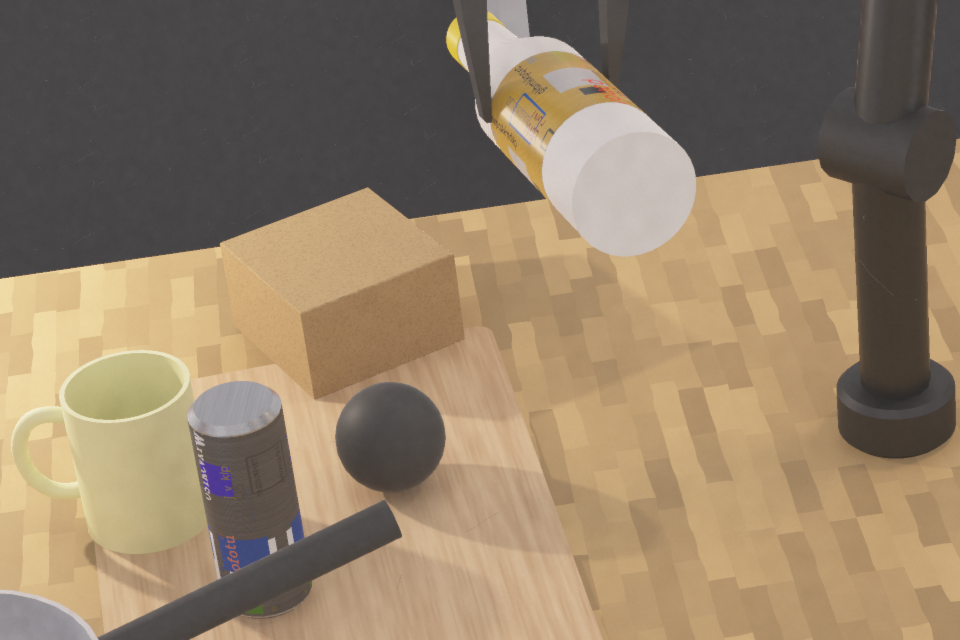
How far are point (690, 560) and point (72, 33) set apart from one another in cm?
283.2

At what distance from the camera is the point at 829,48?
403.0 centimetres

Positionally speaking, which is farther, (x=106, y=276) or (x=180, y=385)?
(x=106, y=276)

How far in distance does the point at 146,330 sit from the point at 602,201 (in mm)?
710

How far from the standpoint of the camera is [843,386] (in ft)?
5.683

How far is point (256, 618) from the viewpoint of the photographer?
64.94 inches

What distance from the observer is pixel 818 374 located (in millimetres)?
1810

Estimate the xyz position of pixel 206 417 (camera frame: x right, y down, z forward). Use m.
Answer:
(-0.151, 0.054, 1.590)

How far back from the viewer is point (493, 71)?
4.568ft

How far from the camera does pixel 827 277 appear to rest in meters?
1.907

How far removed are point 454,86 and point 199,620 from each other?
2604 millimetres

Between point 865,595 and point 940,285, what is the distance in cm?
33.3

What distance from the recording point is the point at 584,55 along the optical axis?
409.1cm

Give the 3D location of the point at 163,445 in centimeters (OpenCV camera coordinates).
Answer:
(-18.5, 7.3, 168.6)

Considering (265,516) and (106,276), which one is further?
(106,276)

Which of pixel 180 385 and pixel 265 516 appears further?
pixel 180 385

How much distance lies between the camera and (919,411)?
1705 millimetres
